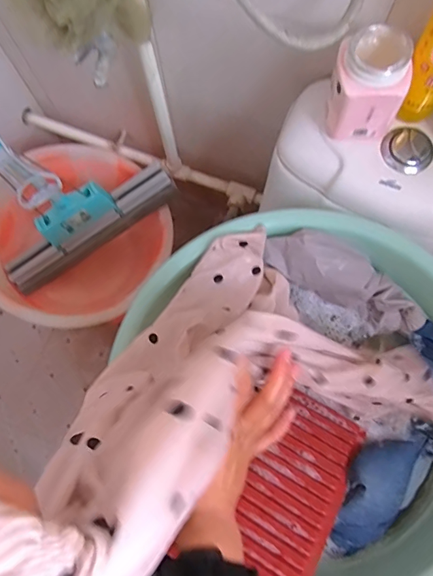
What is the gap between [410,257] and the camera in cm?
56.7

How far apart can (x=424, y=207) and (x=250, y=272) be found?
0.799 ft

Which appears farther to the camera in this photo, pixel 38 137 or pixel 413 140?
pixel 38 137

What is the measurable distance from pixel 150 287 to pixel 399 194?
0.348 m

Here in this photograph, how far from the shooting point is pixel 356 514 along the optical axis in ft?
1.680

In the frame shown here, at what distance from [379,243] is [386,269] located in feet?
0.137

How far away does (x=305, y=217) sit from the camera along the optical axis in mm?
579

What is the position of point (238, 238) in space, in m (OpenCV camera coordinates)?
(0.028, -0.064, 0.571)

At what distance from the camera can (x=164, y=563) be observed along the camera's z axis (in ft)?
1.147

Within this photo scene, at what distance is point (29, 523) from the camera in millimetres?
142

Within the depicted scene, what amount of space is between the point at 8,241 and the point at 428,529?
873 mm

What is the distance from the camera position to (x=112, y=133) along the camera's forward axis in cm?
110.6

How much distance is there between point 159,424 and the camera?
21.6 cm

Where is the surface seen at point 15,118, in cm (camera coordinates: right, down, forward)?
(-46.8, -39.5, 102.9)

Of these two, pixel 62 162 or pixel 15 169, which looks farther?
pixel 62 162

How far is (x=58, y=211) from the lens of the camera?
80.6 centimetres

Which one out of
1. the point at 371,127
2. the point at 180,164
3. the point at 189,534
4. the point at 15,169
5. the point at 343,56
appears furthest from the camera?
the point at 180,164

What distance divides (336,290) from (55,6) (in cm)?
47.2

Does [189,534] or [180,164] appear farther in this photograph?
[180,164]

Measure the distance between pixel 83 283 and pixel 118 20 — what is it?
1.948 feet

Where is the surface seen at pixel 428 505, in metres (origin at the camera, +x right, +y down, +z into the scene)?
(0.263, 0.270, 0.547)

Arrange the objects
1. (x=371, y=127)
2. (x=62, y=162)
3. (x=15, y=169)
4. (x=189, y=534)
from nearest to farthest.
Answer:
(x=189, y=534) < (x=371, y=127) < (x=15, y=169) < (x=62, y=162)

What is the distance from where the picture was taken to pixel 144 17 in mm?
557
